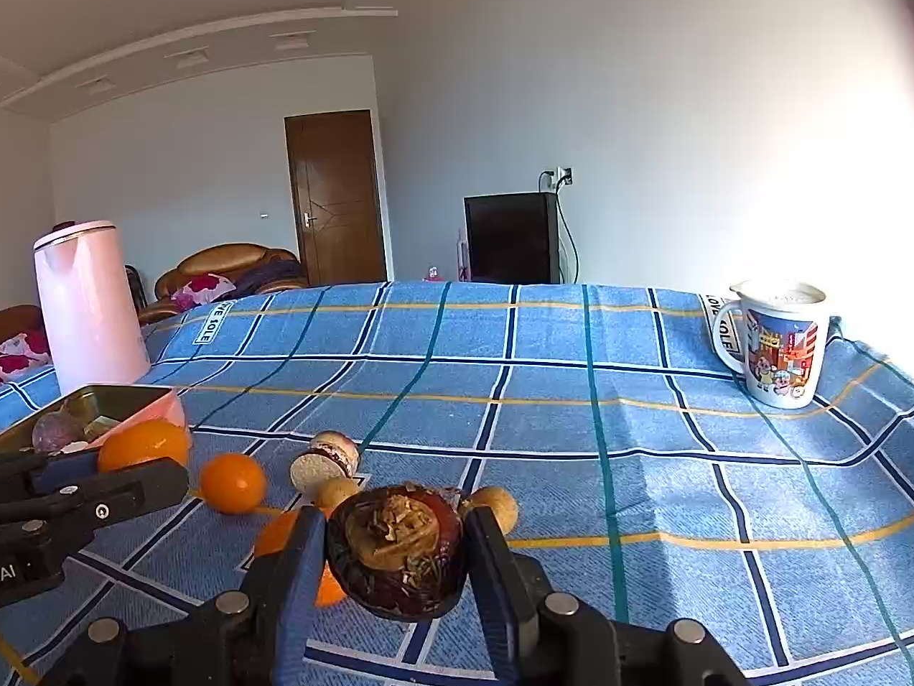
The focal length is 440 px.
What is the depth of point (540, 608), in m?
0.076
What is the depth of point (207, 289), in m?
3.334
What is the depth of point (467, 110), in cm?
212.2
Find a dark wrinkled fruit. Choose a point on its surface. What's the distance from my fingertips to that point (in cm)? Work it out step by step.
Where the fingertips would meet: at (396, 526), depth ≈ 12.9 cm
Dark wrinkled fruit: at (396, 556), depth ≈ 10.0 cm
Forward = object depth - fingertip depth = 10.0 - 12.9 = -2.9 cm
Right of the fingertips ≈ 0.0 cm
Down from the fingertips ≈ -0.1 cm
Distance = sqrt(forward^2 + right^2 + down^2) = sqrt((-2.9)^2 + 0.0^2 + (-0.1)^2) = 2.9 cm
